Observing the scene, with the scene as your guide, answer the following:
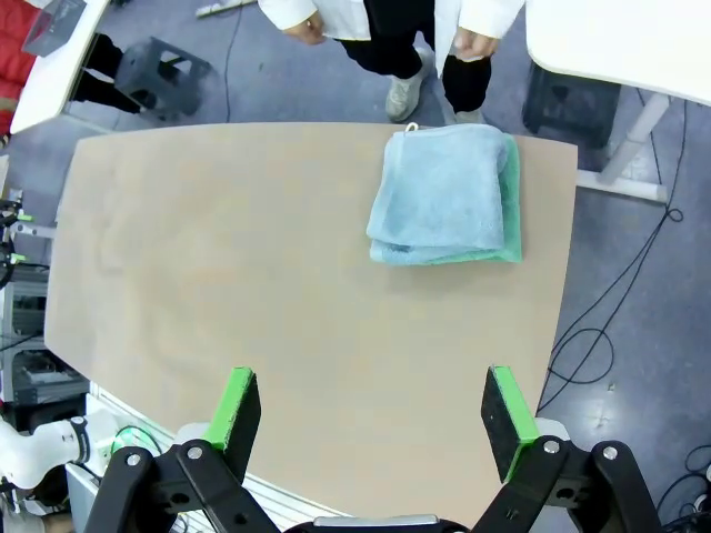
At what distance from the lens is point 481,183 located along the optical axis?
0.451m

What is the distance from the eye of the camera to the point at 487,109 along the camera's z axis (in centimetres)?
140.0

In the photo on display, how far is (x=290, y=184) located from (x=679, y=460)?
1.624 metres

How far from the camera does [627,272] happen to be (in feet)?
3.908

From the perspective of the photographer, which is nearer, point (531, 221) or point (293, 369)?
point (531, 221)

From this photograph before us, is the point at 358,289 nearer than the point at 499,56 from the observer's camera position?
Yes

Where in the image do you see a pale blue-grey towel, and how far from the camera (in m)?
(436,200), 0.489 m

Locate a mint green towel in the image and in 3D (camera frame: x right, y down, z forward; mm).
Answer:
(510, 200), at (194, -96, 478)

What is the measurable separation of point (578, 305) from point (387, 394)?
101.6 centimetres

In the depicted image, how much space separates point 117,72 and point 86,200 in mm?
1305

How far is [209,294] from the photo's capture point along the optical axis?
2.205ft

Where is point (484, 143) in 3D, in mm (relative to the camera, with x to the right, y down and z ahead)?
(158, -164, 461)

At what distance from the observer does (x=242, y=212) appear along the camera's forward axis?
659 mm

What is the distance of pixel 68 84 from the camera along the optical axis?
1010mm

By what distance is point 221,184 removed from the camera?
681 mm

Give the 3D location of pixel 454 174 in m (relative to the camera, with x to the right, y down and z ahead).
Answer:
(0.121, -0.126, 0.477)

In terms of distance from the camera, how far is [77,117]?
128.2cm

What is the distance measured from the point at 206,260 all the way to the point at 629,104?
61.56 inches

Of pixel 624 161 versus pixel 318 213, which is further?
pixel 624 161
